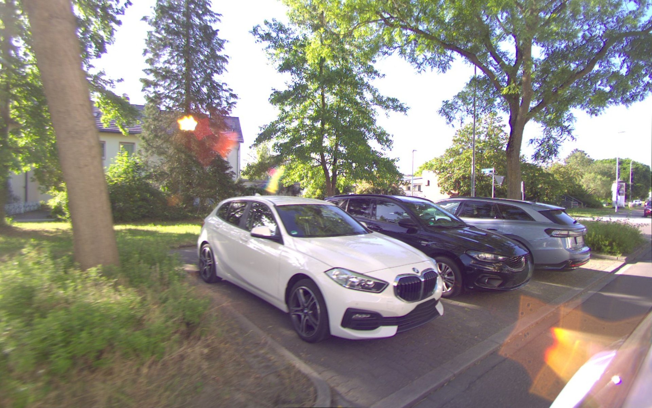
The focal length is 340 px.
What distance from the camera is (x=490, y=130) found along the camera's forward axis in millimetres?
36432

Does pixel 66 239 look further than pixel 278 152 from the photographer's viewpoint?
No

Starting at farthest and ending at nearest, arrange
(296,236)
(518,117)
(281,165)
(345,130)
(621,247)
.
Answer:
(281,165), (345,130), (518,117), (621,247), (296,236)

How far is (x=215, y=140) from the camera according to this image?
2113 centimetres

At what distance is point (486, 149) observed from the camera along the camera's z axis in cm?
3511

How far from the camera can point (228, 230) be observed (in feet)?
16.5

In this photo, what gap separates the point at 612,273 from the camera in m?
7.36

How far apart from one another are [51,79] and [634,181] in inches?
3107

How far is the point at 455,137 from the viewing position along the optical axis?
3638 cm

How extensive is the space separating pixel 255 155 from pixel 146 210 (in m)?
45.1

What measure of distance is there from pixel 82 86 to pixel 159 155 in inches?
606

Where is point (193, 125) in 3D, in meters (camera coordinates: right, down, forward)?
(-7.01, -3.88, 18.38)

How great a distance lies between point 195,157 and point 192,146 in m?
1.54

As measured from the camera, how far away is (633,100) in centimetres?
1288

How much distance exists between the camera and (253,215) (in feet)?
15.8

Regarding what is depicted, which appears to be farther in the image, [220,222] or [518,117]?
[518,117]

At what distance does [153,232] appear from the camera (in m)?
11.2

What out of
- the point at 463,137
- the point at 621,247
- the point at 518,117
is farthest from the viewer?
the point at 463,137

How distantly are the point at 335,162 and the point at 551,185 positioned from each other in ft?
100

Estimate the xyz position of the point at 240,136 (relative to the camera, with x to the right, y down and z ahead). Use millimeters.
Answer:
(-7717, -5893, 32237)

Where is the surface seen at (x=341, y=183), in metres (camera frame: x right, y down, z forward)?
(1.35, -1.09, 23.22)

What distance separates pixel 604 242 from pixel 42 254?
12792mm

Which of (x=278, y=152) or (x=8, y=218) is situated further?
(x=8, y=218)
